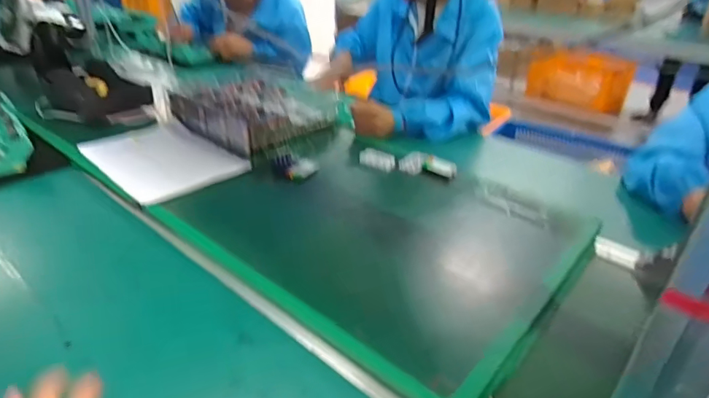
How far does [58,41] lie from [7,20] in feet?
0.894

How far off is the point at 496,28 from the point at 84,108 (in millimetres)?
963

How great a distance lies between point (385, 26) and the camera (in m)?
1.265

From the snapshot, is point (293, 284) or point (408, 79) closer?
point (293, 284)

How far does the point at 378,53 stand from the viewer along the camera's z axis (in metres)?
1.299

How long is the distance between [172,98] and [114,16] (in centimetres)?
105.6

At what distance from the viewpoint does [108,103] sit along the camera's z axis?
1.059 meters

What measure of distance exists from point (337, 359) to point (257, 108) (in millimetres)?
590

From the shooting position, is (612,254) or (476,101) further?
(476,101)

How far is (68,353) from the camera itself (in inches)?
19.73

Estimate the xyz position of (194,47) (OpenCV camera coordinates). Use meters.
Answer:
(-0.529, -0.500, 1.514)

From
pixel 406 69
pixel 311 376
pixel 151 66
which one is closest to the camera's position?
pixel 311 376

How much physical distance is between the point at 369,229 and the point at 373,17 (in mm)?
725

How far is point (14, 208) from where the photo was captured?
748 mm

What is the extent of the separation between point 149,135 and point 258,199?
0.344 m

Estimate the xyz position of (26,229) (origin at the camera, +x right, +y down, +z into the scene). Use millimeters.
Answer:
(-499, 46, 697)

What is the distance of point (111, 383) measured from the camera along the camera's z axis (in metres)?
0.475

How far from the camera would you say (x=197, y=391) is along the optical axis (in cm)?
47.4

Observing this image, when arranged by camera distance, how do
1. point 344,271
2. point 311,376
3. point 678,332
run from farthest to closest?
point 344,271 → point 311,376 → point 678,332

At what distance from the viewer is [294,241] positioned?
90.7cm

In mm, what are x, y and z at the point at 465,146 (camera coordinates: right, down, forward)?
(270, -129, 1117)

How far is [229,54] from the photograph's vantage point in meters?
1.533
